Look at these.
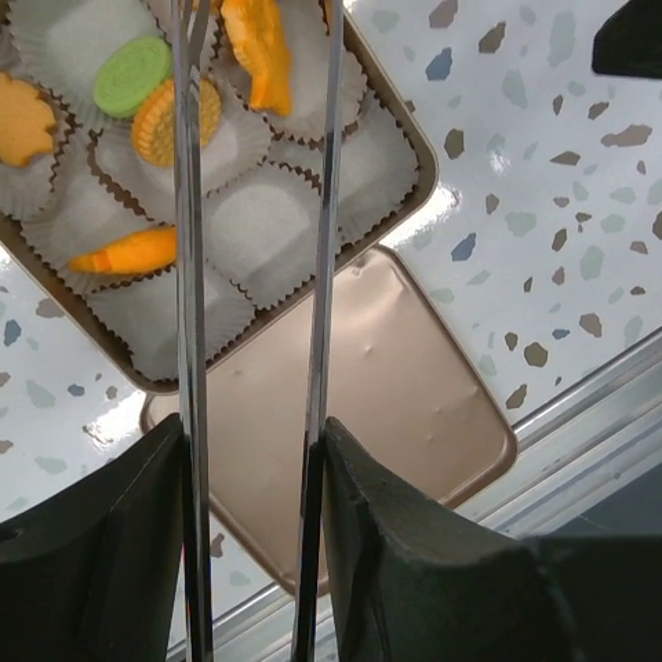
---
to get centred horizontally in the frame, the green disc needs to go right.
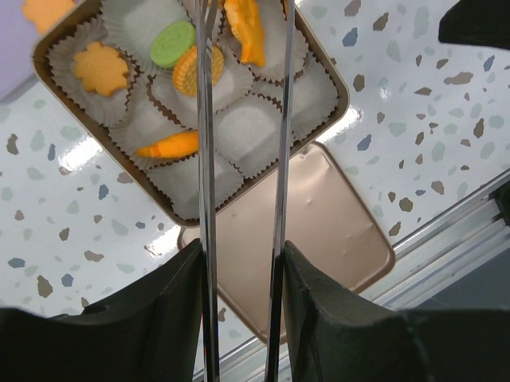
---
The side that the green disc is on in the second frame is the left.
